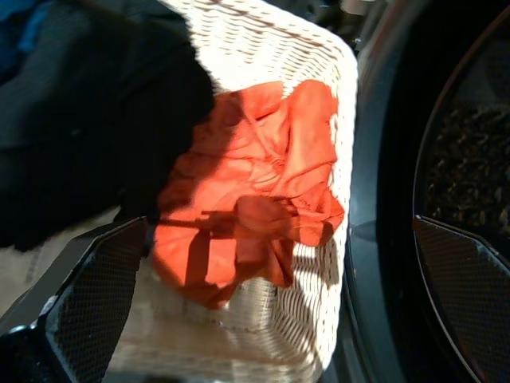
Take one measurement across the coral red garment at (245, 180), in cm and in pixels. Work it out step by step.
Physical span ≈ 16.7 cm
Endpoints: (240, 91), (251, 278)
Span in pixels = sqrt((251 - 240)^2 + (278 - 91)^2) = 187 px
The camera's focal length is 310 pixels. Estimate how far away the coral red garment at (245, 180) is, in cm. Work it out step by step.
Distance from the camera = focal length * physical span / span in pixels = 310 * 16.7 / 187 = 27.7 cm
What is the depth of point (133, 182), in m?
0.25
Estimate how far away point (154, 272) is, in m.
0.27
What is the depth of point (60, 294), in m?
0.07
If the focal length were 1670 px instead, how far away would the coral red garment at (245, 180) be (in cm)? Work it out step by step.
Distance from the camera = focal length * physical span / span in pixels = 1670 * 16.7 / 187 = 149.1 cm
